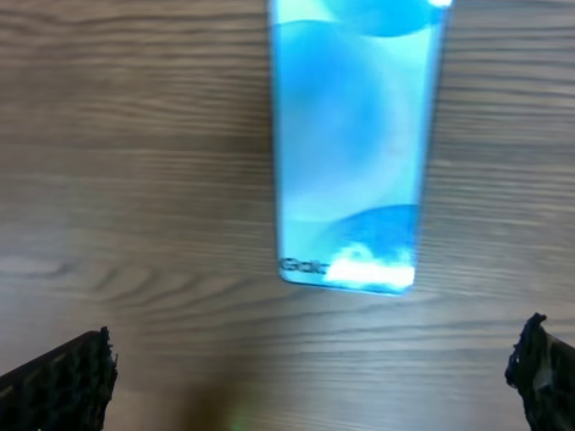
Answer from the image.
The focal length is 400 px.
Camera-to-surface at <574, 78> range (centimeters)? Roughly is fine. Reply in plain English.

Maybe 17 cm.

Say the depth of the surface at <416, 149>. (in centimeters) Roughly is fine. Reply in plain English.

That's 19 cm.

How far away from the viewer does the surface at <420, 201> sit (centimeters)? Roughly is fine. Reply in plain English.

I'd say 21 cm.

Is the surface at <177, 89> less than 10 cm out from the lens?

no

